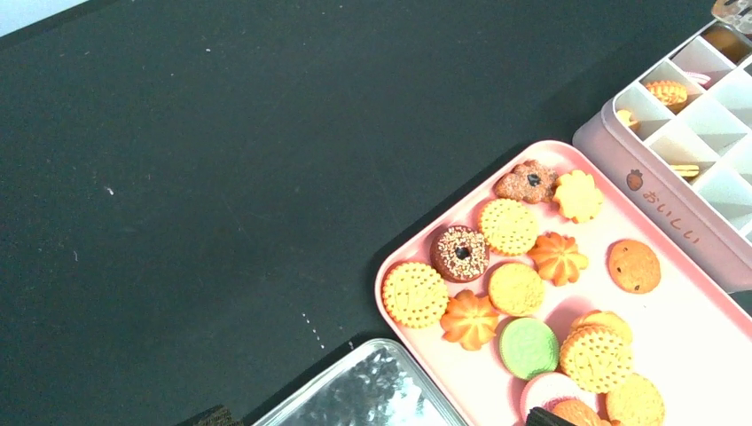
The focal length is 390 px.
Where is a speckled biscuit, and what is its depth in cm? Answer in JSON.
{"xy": [526, 184], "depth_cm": 31.6}
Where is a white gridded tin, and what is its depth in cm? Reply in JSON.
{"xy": [698, 209], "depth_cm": 27.9}
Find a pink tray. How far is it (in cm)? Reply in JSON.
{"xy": [690, 324], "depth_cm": 29.7}
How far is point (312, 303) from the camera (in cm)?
28.7
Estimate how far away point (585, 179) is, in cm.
31.5
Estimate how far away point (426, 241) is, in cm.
30.3
